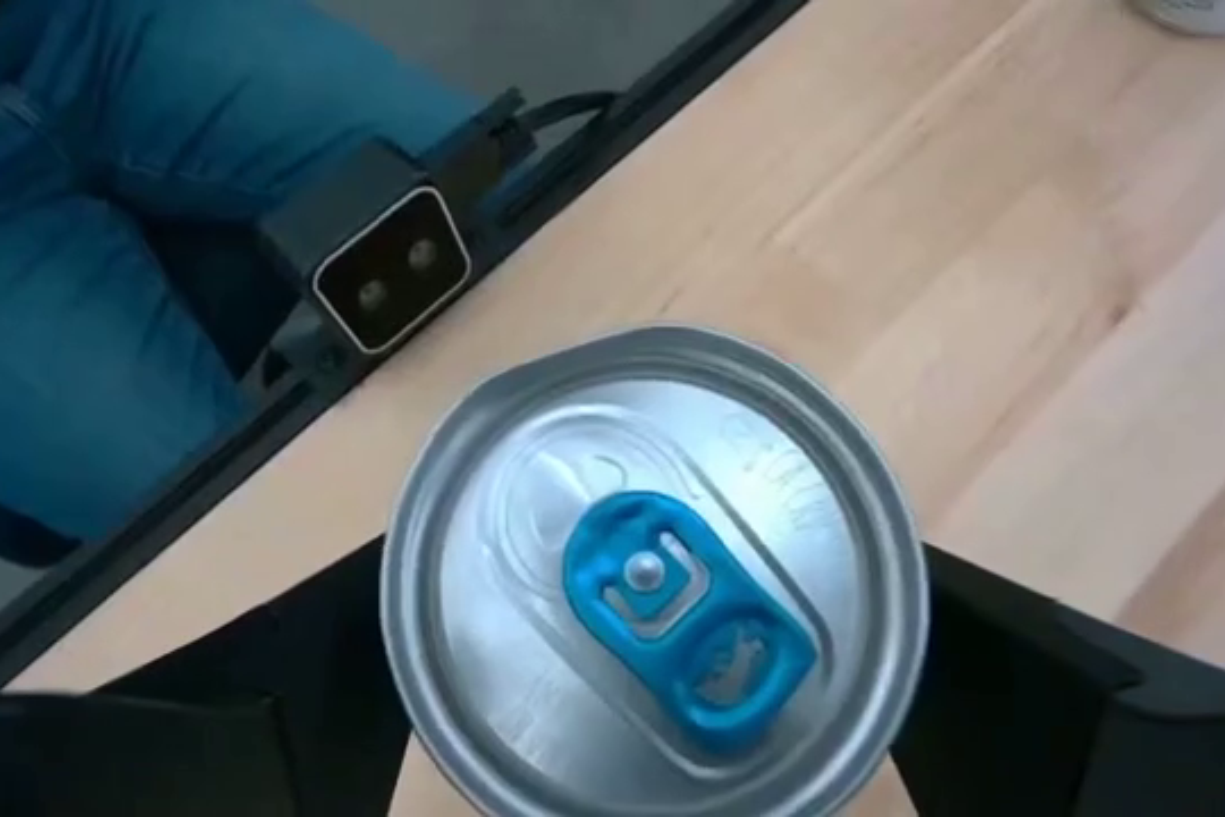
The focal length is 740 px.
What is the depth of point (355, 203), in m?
0.190
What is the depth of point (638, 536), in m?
0.073
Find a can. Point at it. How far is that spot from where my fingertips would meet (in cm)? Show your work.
Where the fingertips would meet: at (645, 540), depth: about 10.9 cm
Can: at (656, 568), depth: about 7.2 cm
Forward = object depth - fingertip depth = 7.2 - 10.9 = -3.7 cm
Right of the fingertips: about -0.2 cm
Down from the fingertips: about -0.4 cm
Distance = sqrt(forward^2 + right^2 + down^2) = sqrt((-3.7)^2 + (-0.2)^2 + (-0.4)^2) = 3.7 cm
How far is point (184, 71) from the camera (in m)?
0.476
